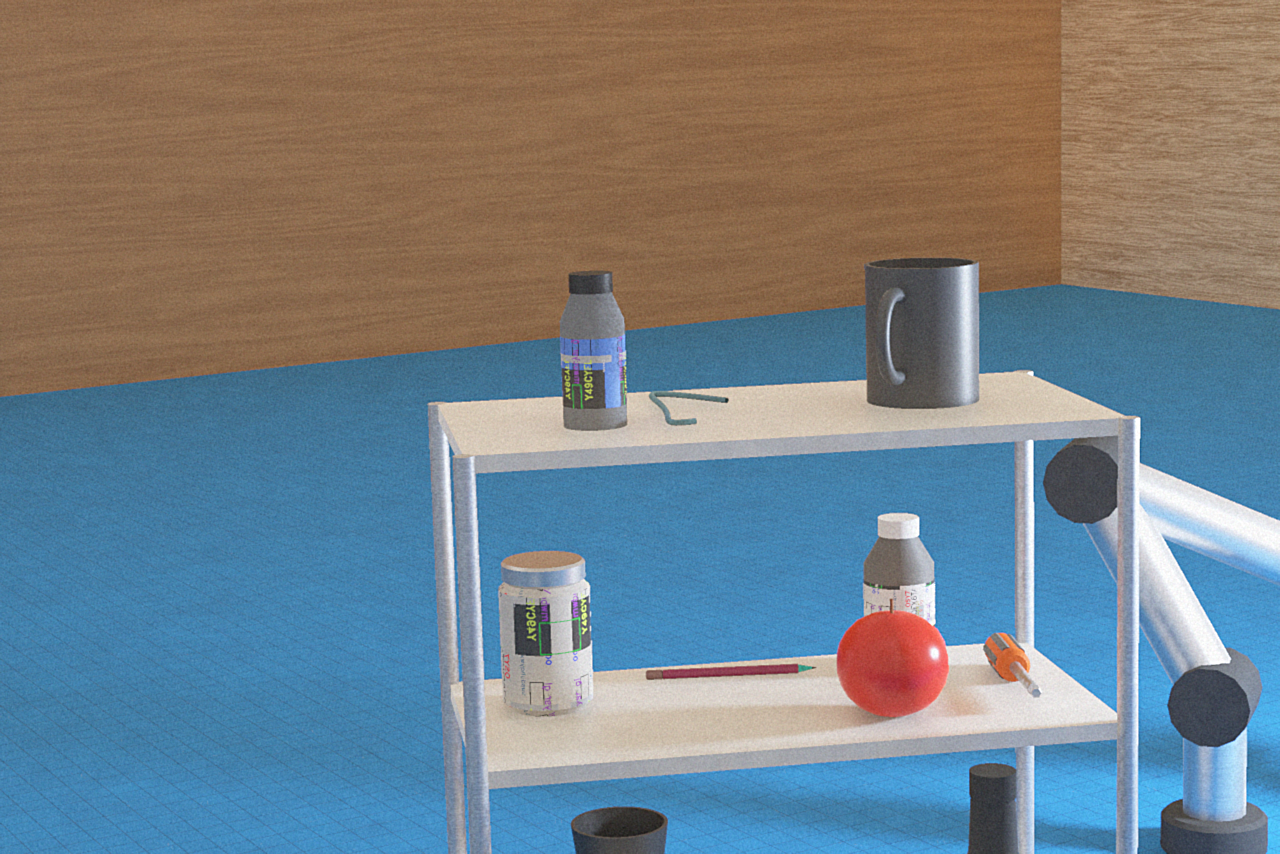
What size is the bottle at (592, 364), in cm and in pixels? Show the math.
Real size ≈ 10.8 cm
Edge pixels: (590, 271), (595, 430)
Size in the image = sqrt((595 - 590)^2 + (430 - 271)^2) = 159 px
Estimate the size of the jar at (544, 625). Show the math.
Real size ≈ 11.6 cm
Edge pixels: (542, 551), (548, 715)
Size in the image = sqrt((548 - 542)^2 + (715 - 551)^2) = 164 px
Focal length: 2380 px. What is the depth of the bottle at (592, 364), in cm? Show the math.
Depth = focal length * real size / size in the image = 2380 * 10.8 / 159 = 161.7 cm
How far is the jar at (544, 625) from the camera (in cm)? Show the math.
Depth = focal length * real size / size in the image = 2380 * 11.6 / 164 = 168.3 cm
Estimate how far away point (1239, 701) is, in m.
1.955
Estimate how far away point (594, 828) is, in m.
1.909
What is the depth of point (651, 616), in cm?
287.8
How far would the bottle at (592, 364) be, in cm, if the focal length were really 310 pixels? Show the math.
Depth = focal length * real size / size in the image = 310 * 10.8 / 159 = 21.1 cm
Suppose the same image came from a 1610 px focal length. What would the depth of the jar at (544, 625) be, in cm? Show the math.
Depth = focal length * real size / size in the image = 1610 * 11.6 / 164 = 113.9 cm
